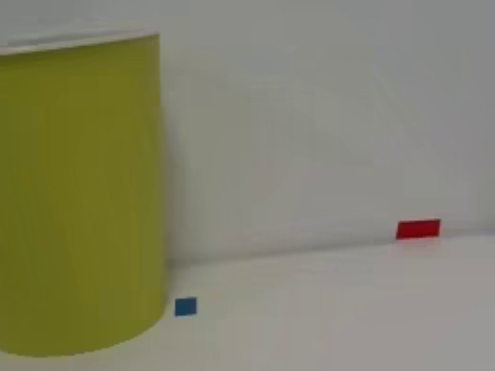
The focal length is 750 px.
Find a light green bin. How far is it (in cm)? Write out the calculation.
Position in the image: (50, 195)
Endpoints: (26, 45), (63, 353)
Span in the image = √((63 − 26)² + (353 − 45)²) = 310 px
Physical span ≈ 23.1 cm
Depth = focal length × physical span / span in the image = 750 × 23.1 / 310 = 55.9 cm
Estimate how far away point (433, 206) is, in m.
0.747
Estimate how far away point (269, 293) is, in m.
0.661
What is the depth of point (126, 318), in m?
0.593
